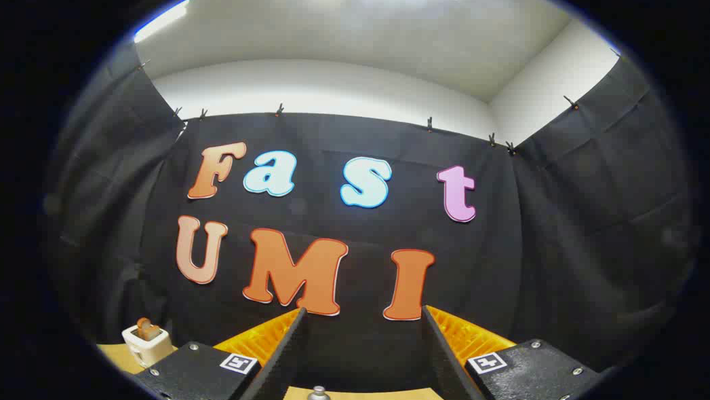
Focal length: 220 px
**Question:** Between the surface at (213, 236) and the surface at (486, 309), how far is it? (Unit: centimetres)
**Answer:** 111.6 cm

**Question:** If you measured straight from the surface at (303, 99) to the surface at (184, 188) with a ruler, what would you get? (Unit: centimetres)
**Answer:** 108.3 cm

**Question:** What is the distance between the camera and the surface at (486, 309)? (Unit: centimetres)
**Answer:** 63.3 cm

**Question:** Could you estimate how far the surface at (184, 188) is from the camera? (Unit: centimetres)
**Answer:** 83.2 cm

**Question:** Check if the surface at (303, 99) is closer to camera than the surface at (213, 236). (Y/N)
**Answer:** N

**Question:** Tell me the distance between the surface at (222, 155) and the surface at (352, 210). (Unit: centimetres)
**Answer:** 69.9 cm

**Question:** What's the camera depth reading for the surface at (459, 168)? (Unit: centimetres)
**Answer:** 90.0 cm

